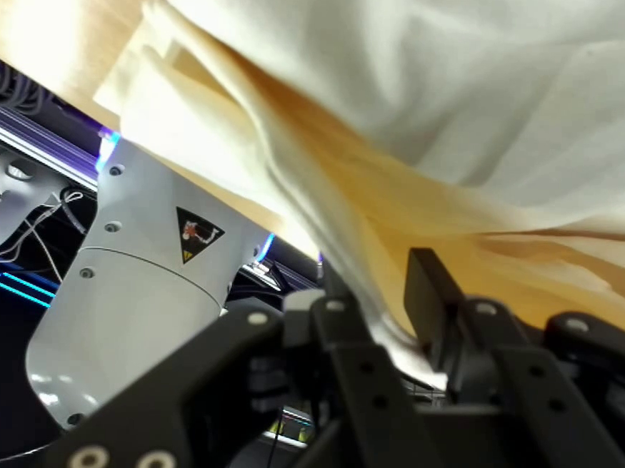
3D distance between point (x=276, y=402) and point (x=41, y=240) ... 77 cm.
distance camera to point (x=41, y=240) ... 78 cm.
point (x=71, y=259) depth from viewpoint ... 84 cm.
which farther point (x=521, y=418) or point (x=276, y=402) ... Point (x=276, y=402).
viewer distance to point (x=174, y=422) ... 9 cm.
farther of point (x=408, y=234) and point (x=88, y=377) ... Point (x=88, y=377).
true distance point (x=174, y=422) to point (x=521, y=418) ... 6 cm.
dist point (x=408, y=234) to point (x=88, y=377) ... 24 cm.
